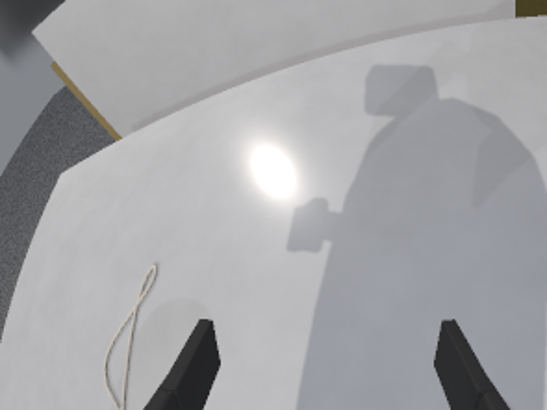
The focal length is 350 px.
### Could you tell me how far apart the spot at <377, 344> and the spot at <145, 51> really are in millimetres?
567

### Tell me how far into the scene the spot at <145, 51> sits, measured from the camera. (Unit: millimetres)
535

### Which has the larger depth value, the spot at <377, 344> or the spot at <499, 115>?
spot at <499, 115>

